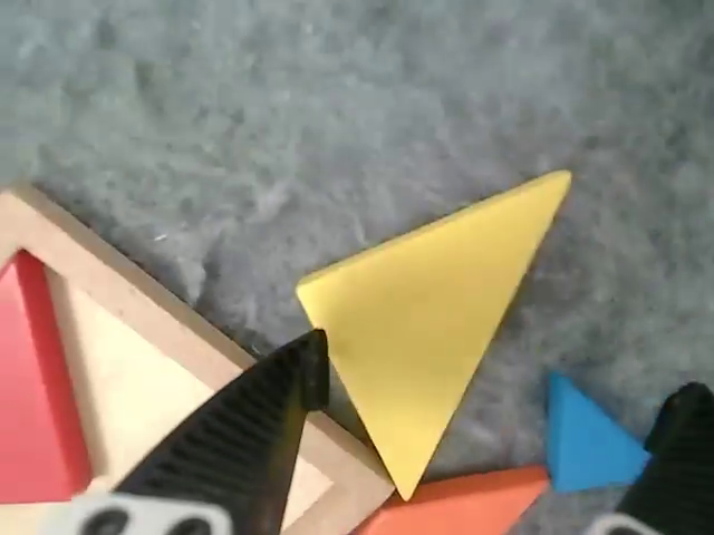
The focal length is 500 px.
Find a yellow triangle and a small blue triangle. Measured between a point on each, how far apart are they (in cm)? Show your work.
Yellow triangle: pixel (435, 313), depth ≈ 12.8 cm
Small blue triangle: pixel (586, 447), depth ≈ 13.8 cm
Difference in the image plane ≈ 5.6 cm
Depth difference = 13.8 - 12.8 = 1.0 cm
Total distance = √(difference in the image plane² + depth difference²) = √(5.6² + 1.0²) = 5.7 cm
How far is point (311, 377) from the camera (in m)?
0.110
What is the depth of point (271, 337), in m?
0.136
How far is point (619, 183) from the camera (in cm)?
12.6
